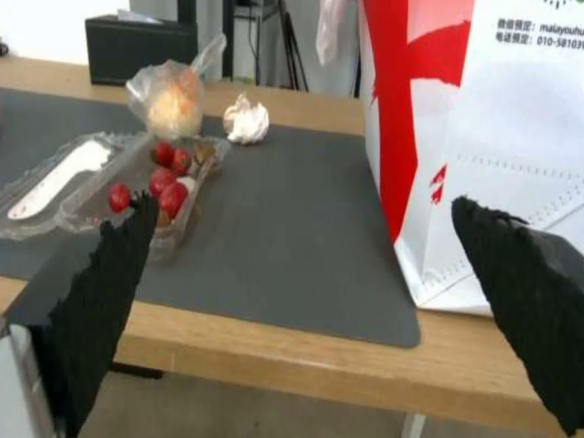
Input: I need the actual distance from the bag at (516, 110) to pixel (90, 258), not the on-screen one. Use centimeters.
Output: I get 26.0 centimeters.
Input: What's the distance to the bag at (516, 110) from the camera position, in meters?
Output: Roughly 0.242 meters.
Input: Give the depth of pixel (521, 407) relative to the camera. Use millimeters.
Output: Maybe 253 millimeters.
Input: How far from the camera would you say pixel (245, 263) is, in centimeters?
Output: Its depth is about 31.7 centimeters.
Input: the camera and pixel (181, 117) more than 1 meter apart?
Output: Nope.
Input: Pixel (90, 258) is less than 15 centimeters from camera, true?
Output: Yep.
